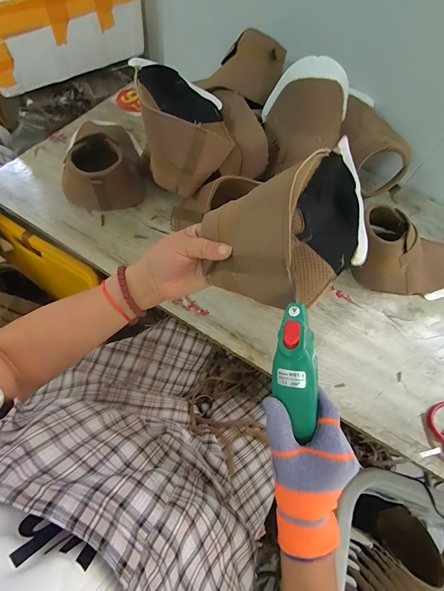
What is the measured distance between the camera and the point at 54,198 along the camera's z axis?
63.0 centimetres

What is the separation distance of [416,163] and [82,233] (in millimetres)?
778

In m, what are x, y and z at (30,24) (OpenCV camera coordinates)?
(-0.405, -0.575, 0.636)

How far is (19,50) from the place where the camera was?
0.645m

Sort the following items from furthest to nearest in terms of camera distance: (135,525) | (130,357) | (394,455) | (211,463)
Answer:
1. (394,455)
2. (130,357)
3. (211,463)
4. (135,525)

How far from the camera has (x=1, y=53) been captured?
0.627m

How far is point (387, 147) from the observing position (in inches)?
22.72

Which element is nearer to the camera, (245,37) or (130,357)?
(130,357)

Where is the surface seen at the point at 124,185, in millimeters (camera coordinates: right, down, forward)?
(-190, -213, 581)

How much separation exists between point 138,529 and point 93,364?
0.329m

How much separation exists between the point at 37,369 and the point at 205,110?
553mm

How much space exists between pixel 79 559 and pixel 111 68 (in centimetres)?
105.1

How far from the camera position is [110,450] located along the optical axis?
0.269 meters

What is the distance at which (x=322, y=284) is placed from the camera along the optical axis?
1.220 ft

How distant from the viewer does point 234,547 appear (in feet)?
0.901

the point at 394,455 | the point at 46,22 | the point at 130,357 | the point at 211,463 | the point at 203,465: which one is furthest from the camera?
the point at 394,455

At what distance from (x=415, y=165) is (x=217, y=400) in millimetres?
718

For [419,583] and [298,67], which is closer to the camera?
[298,67]

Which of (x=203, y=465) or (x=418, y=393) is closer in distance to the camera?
(x=203, y=465)

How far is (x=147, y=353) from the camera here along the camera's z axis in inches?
20.18

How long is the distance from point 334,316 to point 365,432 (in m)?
0.202

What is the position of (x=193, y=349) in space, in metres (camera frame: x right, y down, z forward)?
(-0.051, 0.097, 0.534)

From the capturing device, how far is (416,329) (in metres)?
0.580
